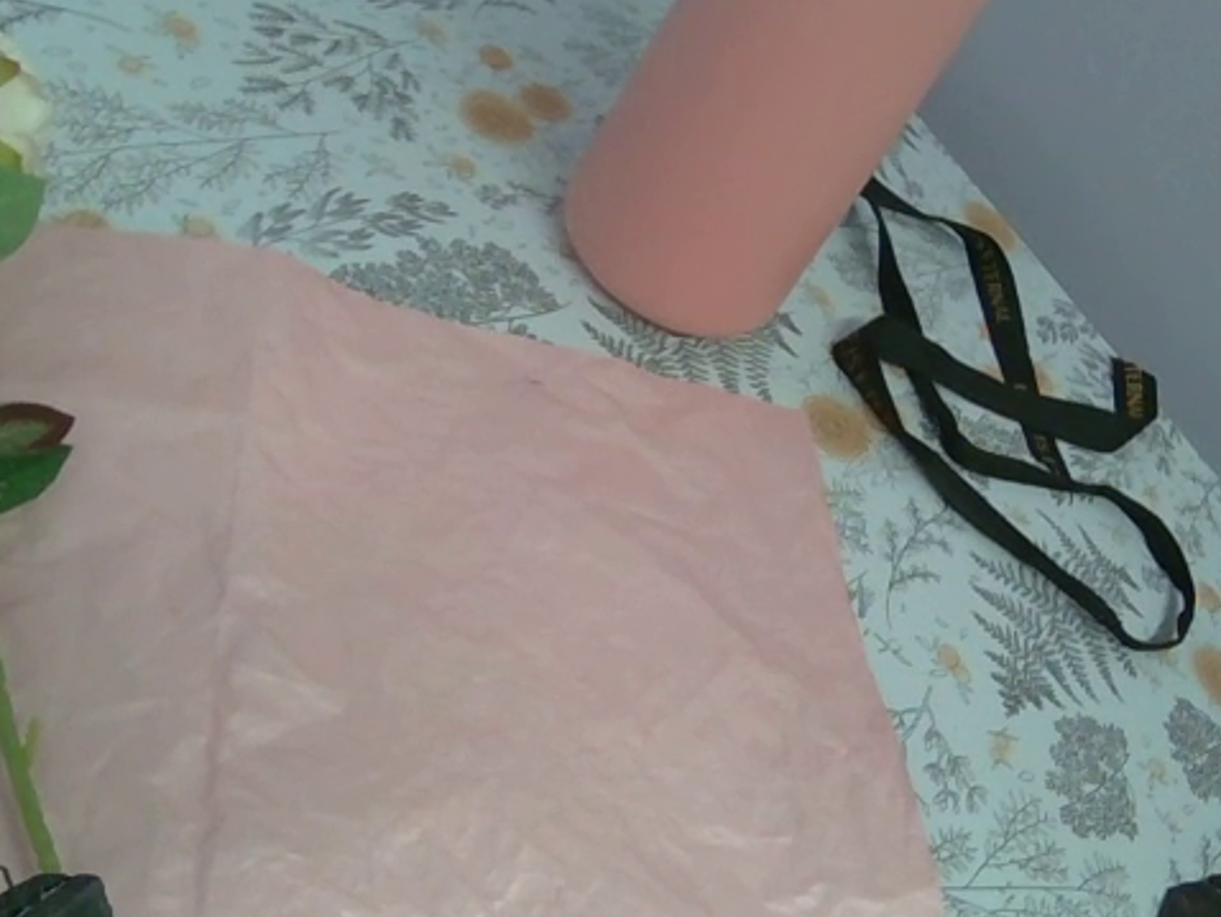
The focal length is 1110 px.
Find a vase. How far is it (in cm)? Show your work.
Position in the image: (777, 111)
Edge pixels: (669, 10), (884, 154)
Span in pixels = √((884 − 669)² + (154 − 10)²) = 259 px
Real span ≈ 10.9 cm
Depth = focal length × real span / span in pixels = 1110 × 10.9 / 259 = 46.7 cm
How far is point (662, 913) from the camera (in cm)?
37.0
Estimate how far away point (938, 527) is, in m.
0.552
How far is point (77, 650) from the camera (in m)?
0.332
